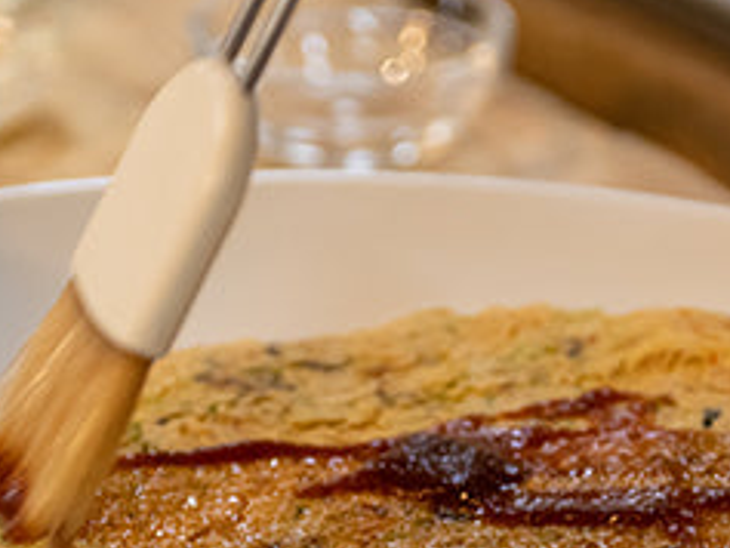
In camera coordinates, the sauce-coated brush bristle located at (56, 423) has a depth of forty-eight centimetres.
